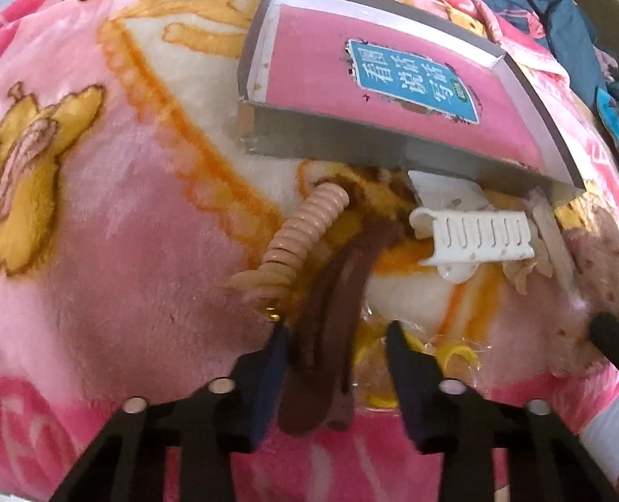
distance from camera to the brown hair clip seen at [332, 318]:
4.3 inches
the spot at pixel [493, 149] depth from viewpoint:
8.5 inches
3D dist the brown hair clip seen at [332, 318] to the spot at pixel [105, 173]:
5.6 inches
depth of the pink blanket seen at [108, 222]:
4.8 inches
